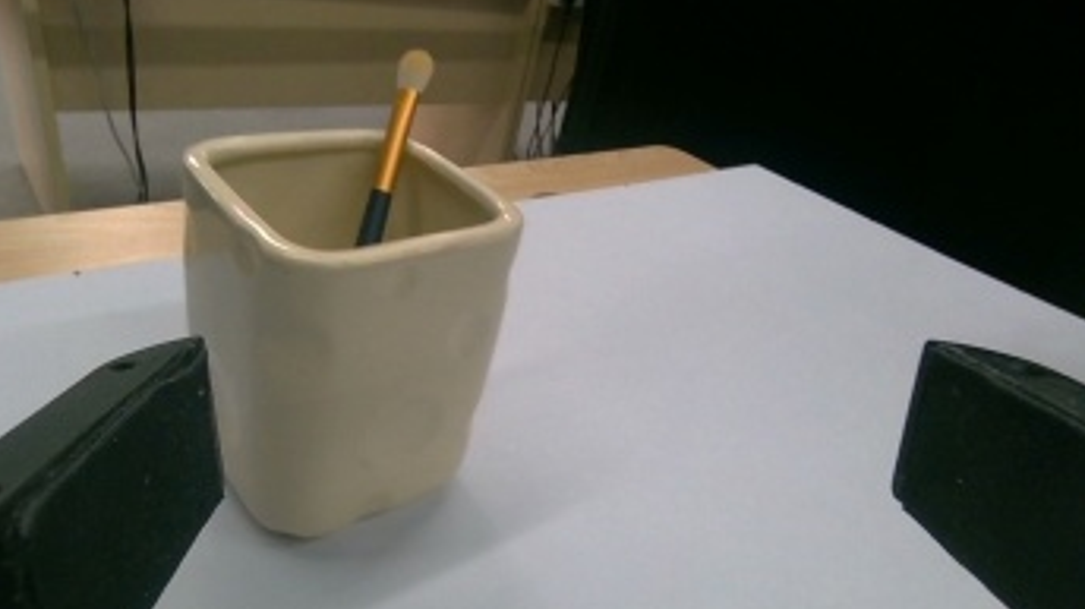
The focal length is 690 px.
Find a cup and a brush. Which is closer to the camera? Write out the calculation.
Cup: at (345, 339), depth ≈ 17.5 cm
Brush: at (395, 149), depth ≈ 23.4 cm
Depths: 17.5 < 23.4
Answer: cup
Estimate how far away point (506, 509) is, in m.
0.26
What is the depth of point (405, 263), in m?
0.17
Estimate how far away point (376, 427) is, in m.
0.20
